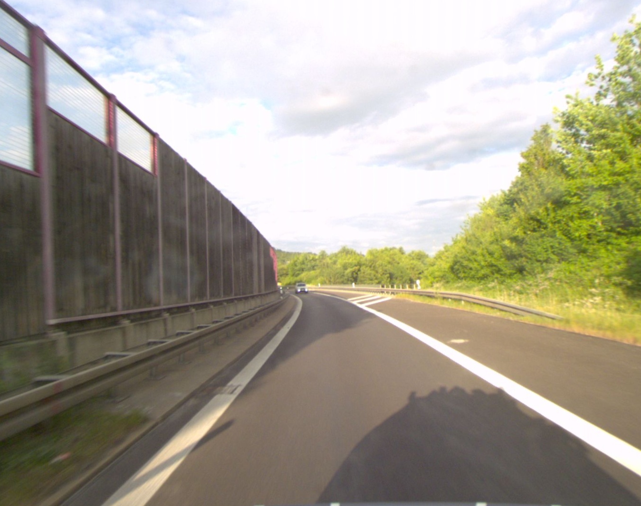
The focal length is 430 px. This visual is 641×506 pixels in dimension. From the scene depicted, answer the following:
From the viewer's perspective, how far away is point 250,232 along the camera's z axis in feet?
75.4

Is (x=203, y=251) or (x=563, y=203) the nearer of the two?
(x=203, y=251)

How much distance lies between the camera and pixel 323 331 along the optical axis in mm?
14712

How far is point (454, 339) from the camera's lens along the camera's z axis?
11.4 m

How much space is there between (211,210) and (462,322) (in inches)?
379

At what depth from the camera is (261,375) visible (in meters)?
7.99

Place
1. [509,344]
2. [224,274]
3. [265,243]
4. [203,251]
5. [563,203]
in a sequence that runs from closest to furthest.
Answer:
[509,344], [203,251], [224,274], [563,203], [265,243]

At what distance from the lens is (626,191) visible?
679 inches

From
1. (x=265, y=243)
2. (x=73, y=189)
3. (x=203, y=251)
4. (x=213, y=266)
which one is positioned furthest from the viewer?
(x=265, y=243)

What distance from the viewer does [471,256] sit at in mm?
28445

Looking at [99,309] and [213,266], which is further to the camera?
[213,266]

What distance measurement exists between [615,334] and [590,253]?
10.5m

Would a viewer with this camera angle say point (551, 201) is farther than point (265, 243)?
No

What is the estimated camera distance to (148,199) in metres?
9.50

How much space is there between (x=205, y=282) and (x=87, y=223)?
6570 millimetres

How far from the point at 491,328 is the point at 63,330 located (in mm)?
11536

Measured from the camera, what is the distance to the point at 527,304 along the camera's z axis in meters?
18.2

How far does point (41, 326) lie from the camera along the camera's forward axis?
5859 mm

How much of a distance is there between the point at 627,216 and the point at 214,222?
16.2 meters

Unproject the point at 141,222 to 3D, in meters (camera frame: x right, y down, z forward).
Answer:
(-3.67, -0.58, 9.12)

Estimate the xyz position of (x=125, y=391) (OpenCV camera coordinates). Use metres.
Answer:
(-2.34, 1.68, 5.17)

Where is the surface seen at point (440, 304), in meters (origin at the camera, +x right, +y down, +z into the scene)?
(6.64, 2.86, 23.45)

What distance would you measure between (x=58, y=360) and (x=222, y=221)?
10631 millimetres
